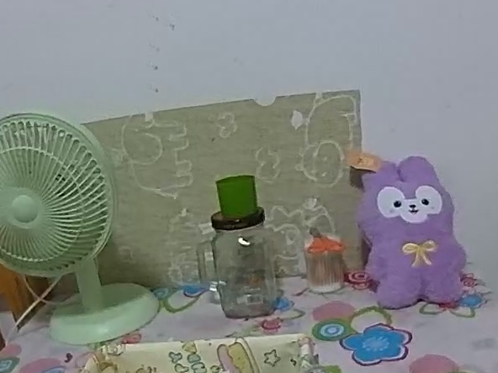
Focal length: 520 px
With the camera turned upside down around its lens axis, which side of the green desk fan would the green lid be on, left or right?
left
If the photo were flipped vertically, which side would the green desk fan be on, left or right?
left
From the camera's viewpoint, on which side of the purple plush rabbit is the green lid not located: right or left?
right
Suppose another picture is butted against this photo's left edge. Is the purple plush rabbit nearer that shared border than the opposite edge?
no
Which of the purple plush rabbit or the green lid leaves more empty space between itself and the top of the image?
the purple plush rabbit
